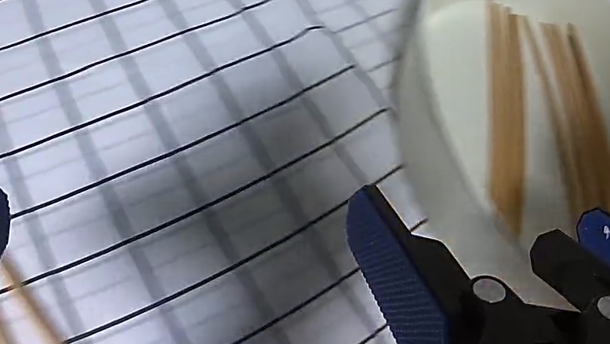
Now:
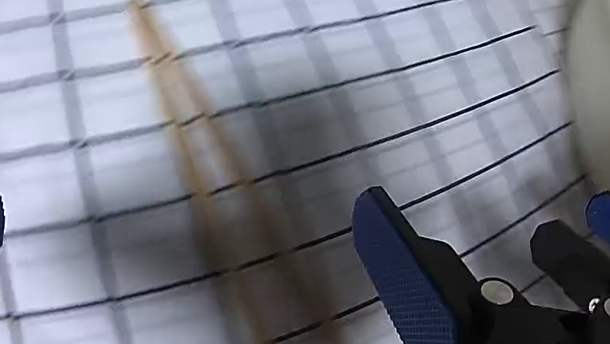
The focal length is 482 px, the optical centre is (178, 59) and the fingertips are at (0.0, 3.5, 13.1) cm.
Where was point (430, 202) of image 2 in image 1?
[216, 282]
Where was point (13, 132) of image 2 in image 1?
out of view
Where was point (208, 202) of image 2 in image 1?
out of view
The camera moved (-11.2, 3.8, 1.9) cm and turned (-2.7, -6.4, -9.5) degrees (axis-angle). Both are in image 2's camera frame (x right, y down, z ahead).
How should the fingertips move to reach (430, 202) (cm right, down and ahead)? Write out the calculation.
Match in image 1: (216, 282)
Lens distortion: too large to triangulate
Depth by eye ≈ 22.7 cm
Right of the camera ≈ 13.7 cm
Down from the camera ≈ 7.7 cm
Offset = (right, down, depth) − fingertips = (13.7, 7.7, 22.7) − (0.0, 3.5, 13.1) = (13.7, 4.2, 9.6) cm
Between the fingers? no
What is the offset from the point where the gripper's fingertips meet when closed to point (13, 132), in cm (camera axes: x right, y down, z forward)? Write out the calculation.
Match in image 1: out of view, so can't triangulate
Depth by eye ≈ 23.3 cm
Right of the camera ≈ -8.4 cm
Down from the camera ≈ 3.7 cm
Offset = (right, down, depth) − fingertips = (-8.4, 3.7, 23.3) − (0.0, 3.5, 13.1) = (-8.4, 0.2, 10.2) cm
Between the fingers? no
